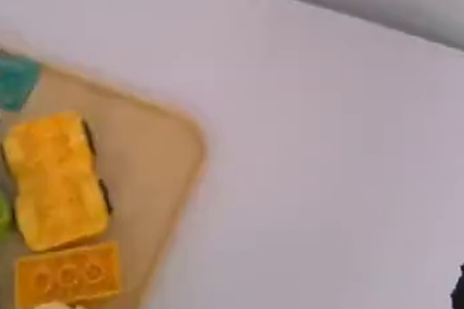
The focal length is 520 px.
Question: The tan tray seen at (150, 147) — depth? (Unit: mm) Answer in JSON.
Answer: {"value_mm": 394}

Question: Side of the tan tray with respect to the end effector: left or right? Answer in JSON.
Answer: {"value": "left"}

